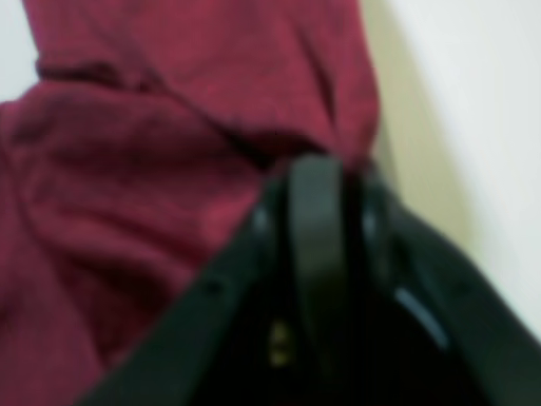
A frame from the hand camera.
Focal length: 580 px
(1) what is distance of the spot at (431, 51) to the camera
Measure in centimeters.
Solution: 16
(2) Tell me how far into the scene the spot at (472, 159) sits, measured from the camera. Measure in centimeters.
Solution: 15
(3) Let me know the depth of the spot at (64, 368). Measure in centimeters.
Solution: 16
(4) Compute the depth of the spot at (136, 33) in camera coordinates. Measure in centimeters.
Solution: 18
(5) Any idea how far the spot at (64, 368) is from the spot at (431, 51), in centimeters?
Solution: 13
(6) camera to the spot at (500, 105) distance pls
Measure in centimeters.
Solution: 15
